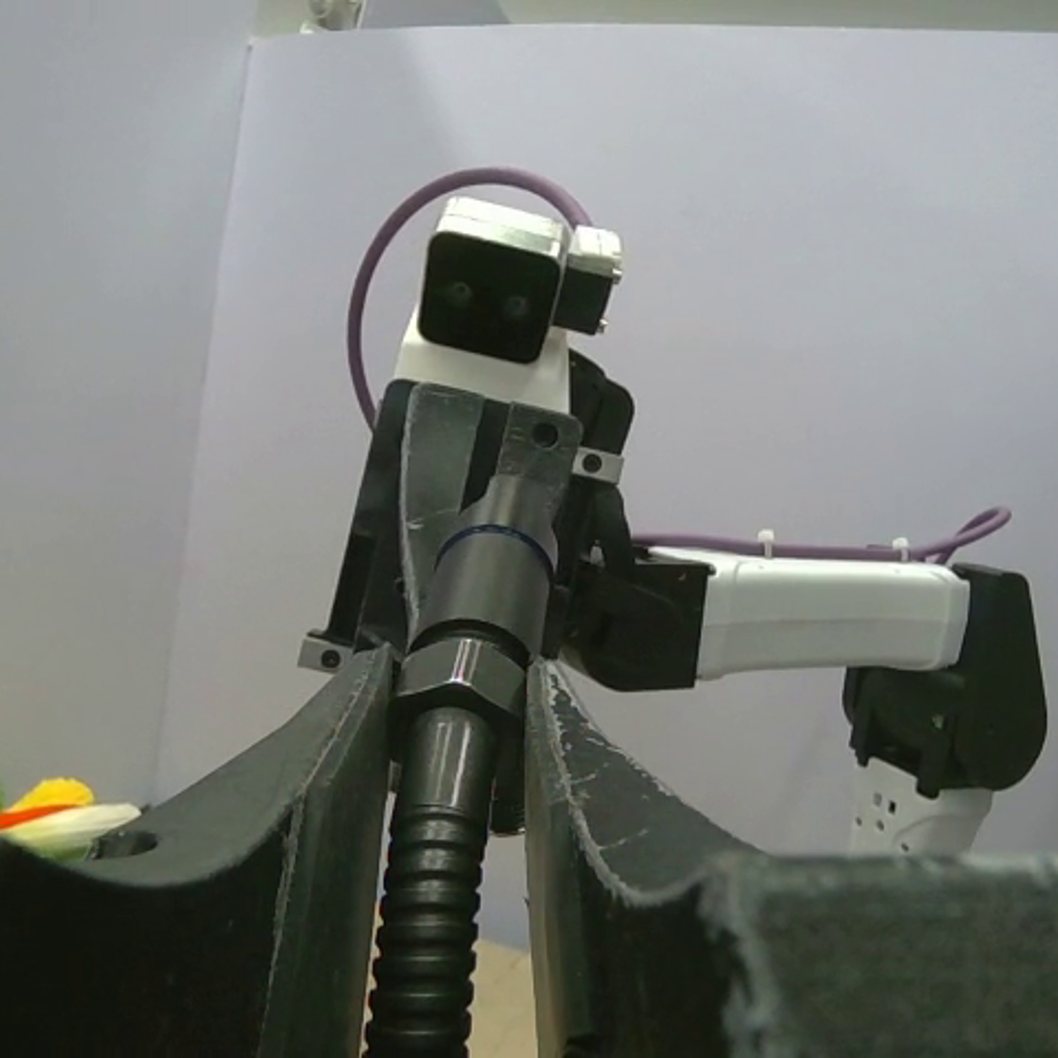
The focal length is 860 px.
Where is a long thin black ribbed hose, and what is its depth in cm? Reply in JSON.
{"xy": [424, 968], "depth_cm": 10.7}
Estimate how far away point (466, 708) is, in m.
0.134
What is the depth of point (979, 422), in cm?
74.9
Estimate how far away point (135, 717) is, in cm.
101.0
